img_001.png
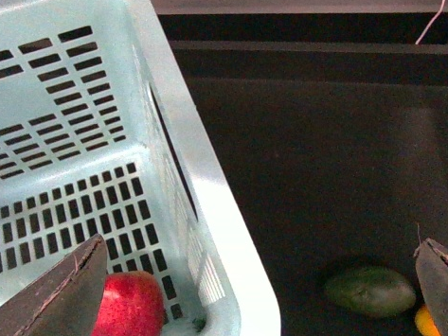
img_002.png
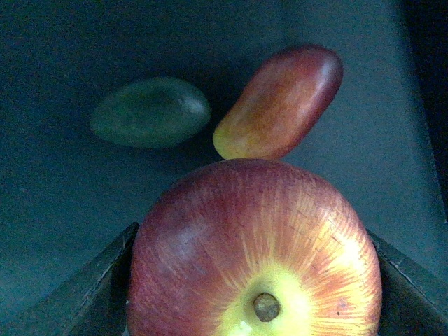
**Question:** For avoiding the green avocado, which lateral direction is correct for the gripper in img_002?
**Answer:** right

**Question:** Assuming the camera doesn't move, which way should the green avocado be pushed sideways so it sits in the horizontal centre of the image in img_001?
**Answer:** left

